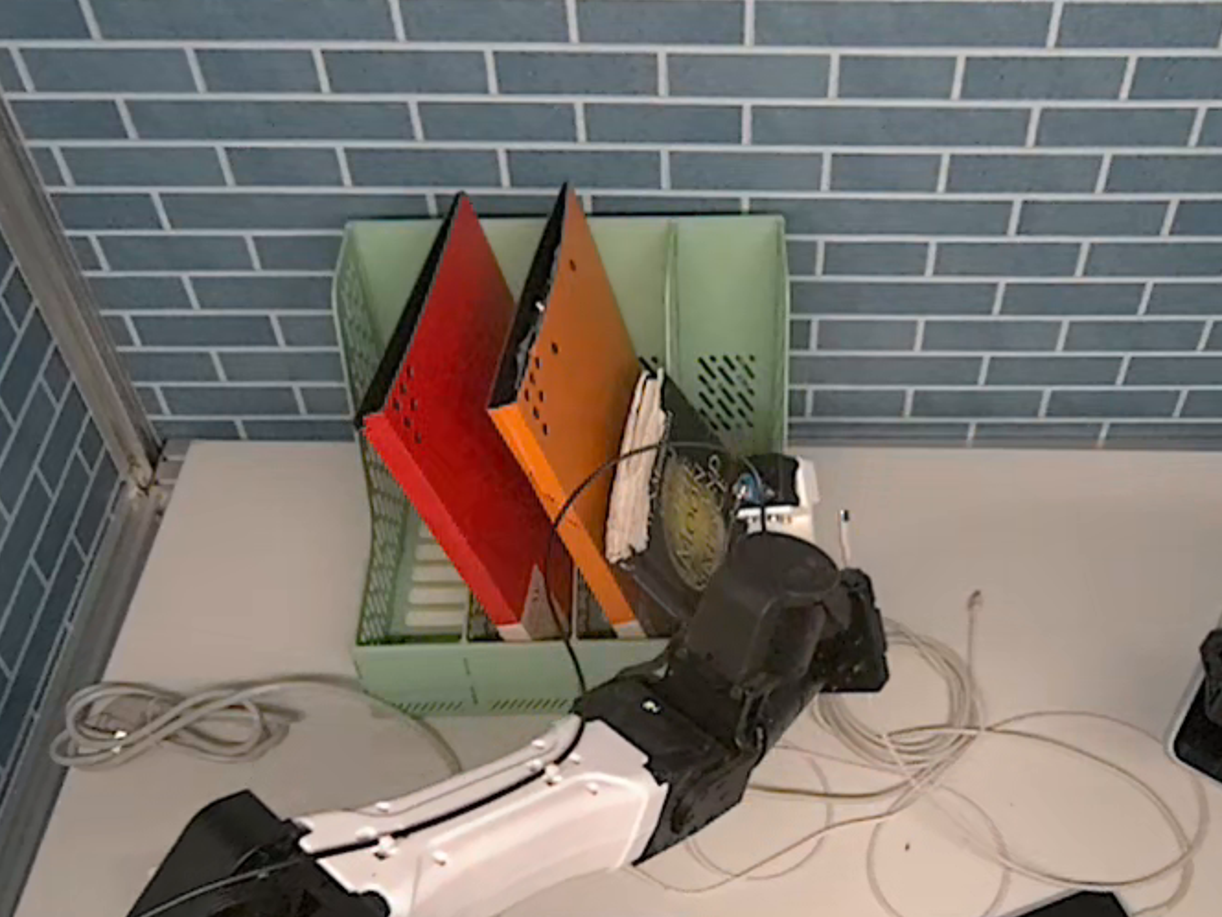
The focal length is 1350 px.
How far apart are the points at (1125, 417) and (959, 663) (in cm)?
32.3
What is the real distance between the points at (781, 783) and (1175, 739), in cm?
31.5
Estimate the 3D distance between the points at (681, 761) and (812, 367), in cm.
62.6
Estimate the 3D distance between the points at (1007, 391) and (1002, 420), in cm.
3.7
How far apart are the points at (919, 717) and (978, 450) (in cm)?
32.1
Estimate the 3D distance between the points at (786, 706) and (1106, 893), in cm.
35.7
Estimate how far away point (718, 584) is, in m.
0.664
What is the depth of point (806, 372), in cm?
120.8
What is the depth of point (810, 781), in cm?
101.7
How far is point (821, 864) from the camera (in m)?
0.973
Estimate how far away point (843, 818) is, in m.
0.995
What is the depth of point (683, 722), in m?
0.676
